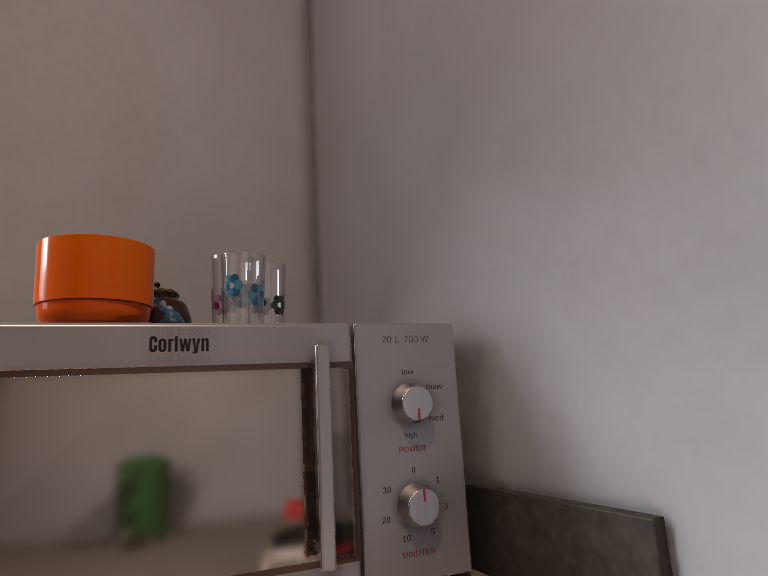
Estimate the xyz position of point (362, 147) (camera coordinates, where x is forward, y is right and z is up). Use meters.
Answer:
(0.975, -0.038, 0.248)

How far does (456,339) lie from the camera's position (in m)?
0.691

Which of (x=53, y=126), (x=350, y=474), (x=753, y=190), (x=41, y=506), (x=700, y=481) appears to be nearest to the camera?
(x=753, y=190)

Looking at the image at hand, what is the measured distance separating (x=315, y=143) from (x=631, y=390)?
0.912 meters

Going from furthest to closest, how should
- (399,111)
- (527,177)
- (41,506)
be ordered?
(399,111) → (527,177) → (41,506)

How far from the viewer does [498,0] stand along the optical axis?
0.644 m

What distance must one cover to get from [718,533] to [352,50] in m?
0.940

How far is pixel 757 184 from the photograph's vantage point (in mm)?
378

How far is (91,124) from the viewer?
1022 millimetres

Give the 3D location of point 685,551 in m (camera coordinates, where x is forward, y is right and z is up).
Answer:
(0.413, 0.225, -0.197)

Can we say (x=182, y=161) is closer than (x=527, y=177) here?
No

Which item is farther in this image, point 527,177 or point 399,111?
point 399,111

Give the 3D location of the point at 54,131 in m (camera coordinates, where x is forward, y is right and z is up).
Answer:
(0.991, -0.590, 0.280)

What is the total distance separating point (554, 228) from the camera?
548mm

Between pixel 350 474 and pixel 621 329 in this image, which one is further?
pixel 350 474

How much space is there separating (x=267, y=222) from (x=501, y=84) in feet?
2.089

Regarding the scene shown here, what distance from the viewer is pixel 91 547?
449mm

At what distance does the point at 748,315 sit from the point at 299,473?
392 mm

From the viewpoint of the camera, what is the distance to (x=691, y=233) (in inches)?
16.50

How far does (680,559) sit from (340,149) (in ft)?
2.825

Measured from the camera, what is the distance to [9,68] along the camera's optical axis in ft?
3.211

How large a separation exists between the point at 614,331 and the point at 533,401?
125mm

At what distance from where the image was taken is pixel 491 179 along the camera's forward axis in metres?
0.642
